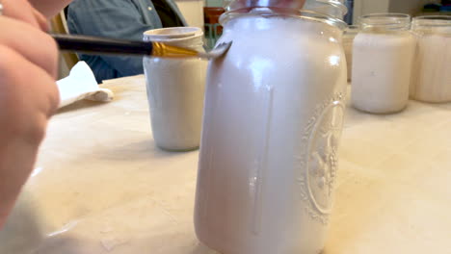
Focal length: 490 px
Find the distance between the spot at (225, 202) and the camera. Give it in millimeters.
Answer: 332 mm.
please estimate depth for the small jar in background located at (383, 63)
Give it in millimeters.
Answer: 568 mm.
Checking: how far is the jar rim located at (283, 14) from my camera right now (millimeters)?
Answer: 311 mm.
